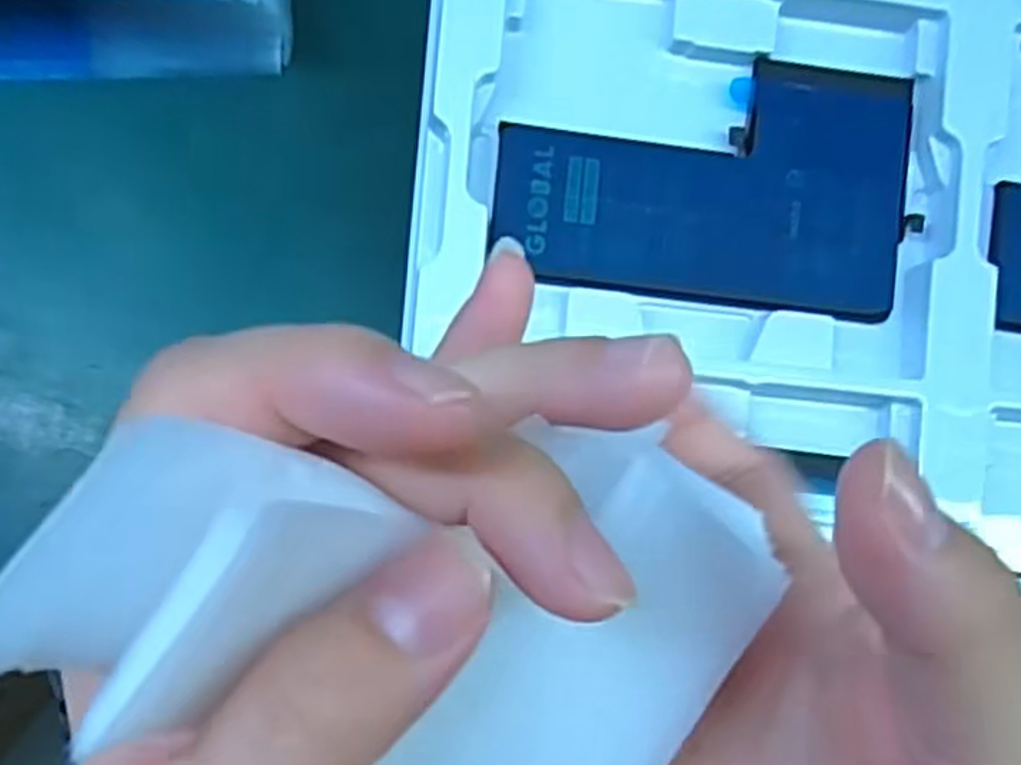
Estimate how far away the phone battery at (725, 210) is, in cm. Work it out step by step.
Opposite edges: (496, 155), (905, 202)
Physical size ≈ 10.8 cm
Size in pixels = √((905 - 496)² + (202 - 155)²) = 412 px
Focal length ≈ 930 px
Distance from the camera = focal length · physical size / size in pixels = 930 · 10.8 / 412 = 24.4 cm
